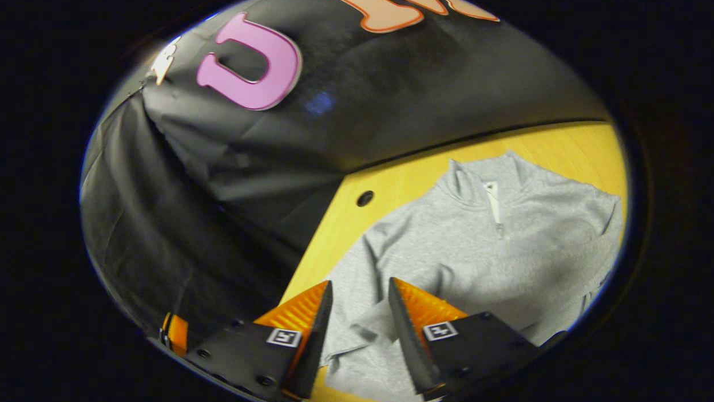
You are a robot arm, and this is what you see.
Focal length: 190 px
depth to the point at <234, 135>: 381 mm
camera proximity the point at <480, 144> vs the point at <264, 132>: The point at <480, 144>
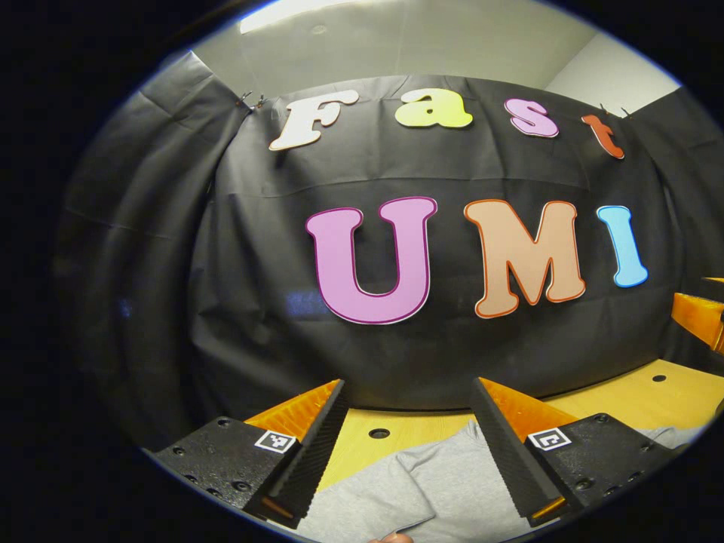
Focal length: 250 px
depth to the point at <285, 145>: 662 mm
camera proximity the point at <555, 265> vs the point at <253, 429>: The point at <253, 429>
